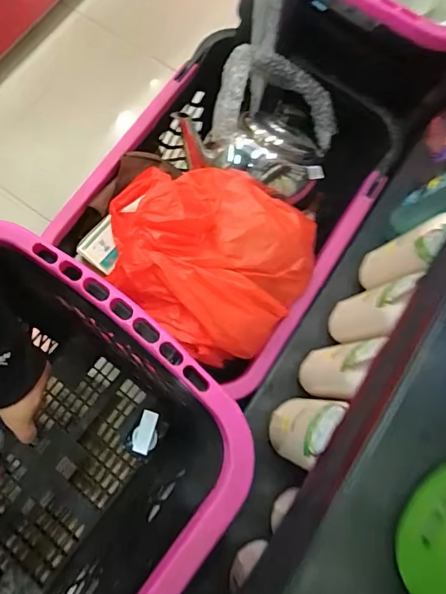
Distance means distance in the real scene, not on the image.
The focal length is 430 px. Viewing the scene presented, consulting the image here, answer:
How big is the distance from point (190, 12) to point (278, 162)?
0.92m

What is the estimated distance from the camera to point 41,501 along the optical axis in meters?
0.77

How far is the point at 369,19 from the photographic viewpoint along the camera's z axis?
2.091ft

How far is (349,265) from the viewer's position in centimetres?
66.7

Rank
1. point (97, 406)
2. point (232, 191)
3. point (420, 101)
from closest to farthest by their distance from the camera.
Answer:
point (232, 191) < point (420, 101) < point (97, 406)

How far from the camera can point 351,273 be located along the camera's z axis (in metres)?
0.66

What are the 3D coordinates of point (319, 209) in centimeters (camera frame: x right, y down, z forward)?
(17.9, -17.2, 86.1)

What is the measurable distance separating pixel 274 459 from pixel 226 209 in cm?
34.4

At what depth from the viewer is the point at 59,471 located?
30.73 inches

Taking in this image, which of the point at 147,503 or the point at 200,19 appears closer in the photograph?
the point at 147,503

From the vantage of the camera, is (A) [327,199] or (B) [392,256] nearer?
(B) [392,256]

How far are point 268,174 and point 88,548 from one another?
0.72 meters

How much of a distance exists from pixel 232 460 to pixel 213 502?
39mm

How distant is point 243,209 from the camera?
2.010 ft

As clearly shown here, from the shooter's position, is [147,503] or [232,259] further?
[147,503]

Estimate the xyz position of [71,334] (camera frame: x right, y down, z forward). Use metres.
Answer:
(-0.294, 0.072, 0.809)

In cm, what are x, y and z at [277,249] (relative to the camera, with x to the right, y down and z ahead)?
(6.8, -6.6, 59.8)

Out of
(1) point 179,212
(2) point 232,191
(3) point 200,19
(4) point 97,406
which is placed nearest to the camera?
(1) point 179,212

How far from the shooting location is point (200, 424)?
86.5cm

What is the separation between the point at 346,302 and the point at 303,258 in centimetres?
8.2

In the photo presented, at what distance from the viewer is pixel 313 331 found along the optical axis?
0.65 meters

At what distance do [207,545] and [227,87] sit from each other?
0.59 m

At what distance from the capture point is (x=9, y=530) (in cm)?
74.4
